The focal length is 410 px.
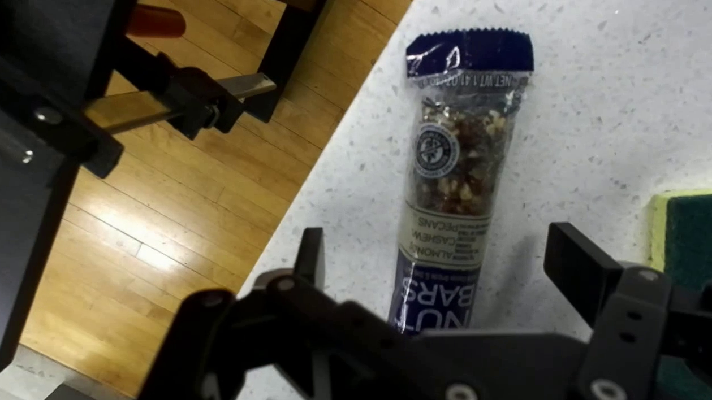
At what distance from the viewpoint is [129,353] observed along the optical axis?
1.363 m

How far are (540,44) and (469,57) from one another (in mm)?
32

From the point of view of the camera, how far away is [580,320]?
19.1 centimetres

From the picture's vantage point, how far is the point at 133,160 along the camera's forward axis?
44.34 inches

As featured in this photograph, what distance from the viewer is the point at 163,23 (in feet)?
0.956

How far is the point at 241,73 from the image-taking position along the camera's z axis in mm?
1020

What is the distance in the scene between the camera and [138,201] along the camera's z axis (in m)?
1.168

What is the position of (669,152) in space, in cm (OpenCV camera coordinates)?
(12.3, -1.9, 16.1)

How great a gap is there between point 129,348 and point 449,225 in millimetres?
1504

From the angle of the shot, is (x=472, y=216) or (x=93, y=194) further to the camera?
(x=93, y=194)

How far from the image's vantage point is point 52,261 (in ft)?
4.140

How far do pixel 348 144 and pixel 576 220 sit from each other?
0.333ft

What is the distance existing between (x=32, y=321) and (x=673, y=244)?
171.0cm

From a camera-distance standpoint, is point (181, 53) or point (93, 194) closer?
point (181, 53)

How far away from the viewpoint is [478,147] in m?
0.148

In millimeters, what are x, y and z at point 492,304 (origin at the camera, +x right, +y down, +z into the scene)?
(63, 49, 192)

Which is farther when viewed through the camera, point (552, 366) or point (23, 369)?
point (23, 369)

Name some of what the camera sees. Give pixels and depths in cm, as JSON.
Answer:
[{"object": "nut bar", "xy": [456, 182], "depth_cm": 15.3}]
